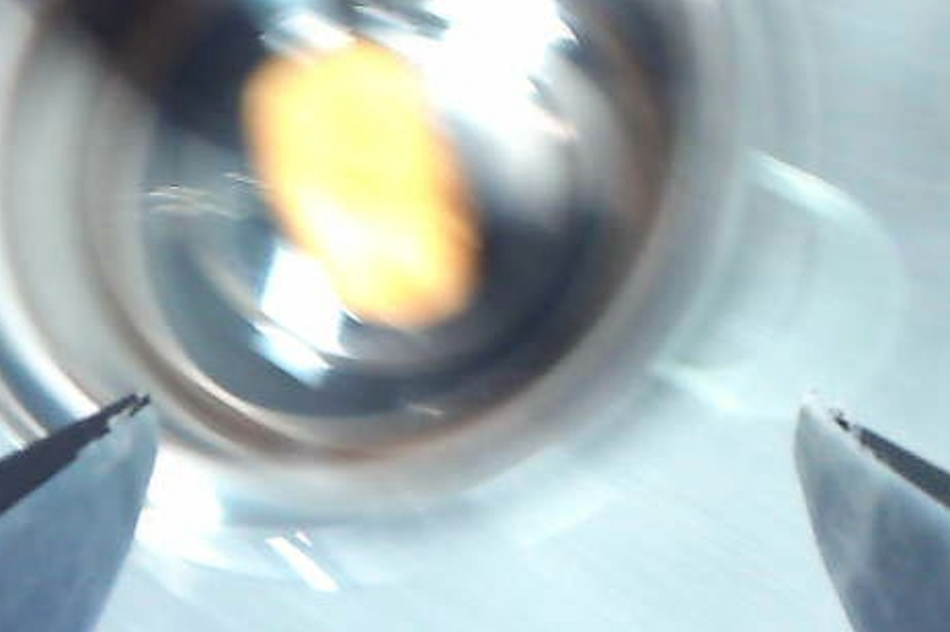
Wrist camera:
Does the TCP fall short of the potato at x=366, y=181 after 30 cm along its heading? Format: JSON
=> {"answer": false}
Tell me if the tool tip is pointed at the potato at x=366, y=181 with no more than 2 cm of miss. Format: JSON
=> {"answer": false}
